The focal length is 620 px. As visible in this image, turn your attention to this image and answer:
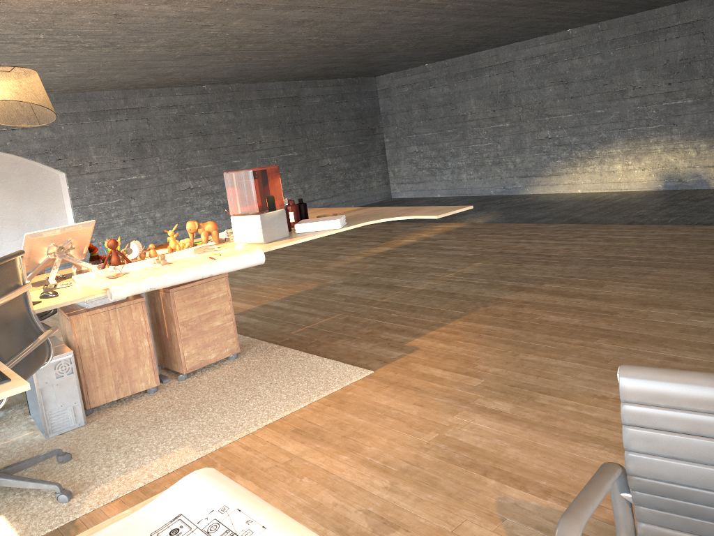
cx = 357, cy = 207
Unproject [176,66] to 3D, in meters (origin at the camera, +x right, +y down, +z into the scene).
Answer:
(-2.31, -1.81, 7.89)

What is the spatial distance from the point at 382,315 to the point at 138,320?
174 centimetres

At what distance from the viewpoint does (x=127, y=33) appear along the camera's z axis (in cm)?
561

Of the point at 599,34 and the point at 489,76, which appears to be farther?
the point at 489,76

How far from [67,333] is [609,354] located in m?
2.92

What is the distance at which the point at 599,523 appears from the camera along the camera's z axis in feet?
6.32

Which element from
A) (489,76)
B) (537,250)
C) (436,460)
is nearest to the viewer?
(436,460)

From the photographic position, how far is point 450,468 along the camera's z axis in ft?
7.70

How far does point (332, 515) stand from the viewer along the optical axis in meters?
2.16

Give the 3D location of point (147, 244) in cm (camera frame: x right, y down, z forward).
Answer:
(-329, 57, 967)

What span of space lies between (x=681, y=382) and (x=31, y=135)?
30.3 feet

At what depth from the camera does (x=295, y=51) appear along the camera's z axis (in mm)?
7995

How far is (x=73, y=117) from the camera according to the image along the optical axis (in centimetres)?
895

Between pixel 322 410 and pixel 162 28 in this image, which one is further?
pixel 162 28

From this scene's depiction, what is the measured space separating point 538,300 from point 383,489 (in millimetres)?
2378

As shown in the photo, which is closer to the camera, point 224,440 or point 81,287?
point 224,440

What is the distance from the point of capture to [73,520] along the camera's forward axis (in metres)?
2.35

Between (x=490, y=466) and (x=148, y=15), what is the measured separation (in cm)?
432

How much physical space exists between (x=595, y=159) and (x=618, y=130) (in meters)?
0.59

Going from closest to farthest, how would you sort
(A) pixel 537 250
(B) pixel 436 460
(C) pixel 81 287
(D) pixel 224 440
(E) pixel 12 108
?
(B) pixel 436 460, (D) pixel 224 440, (C) pixel 81 287, (E) pixel 12 108, (A) pixel 537 250

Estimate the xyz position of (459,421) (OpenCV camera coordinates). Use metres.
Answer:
(0.45, 0.94, 2.71)

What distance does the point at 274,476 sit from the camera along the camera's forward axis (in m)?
2.47

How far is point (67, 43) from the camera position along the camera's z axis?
18.6 ft
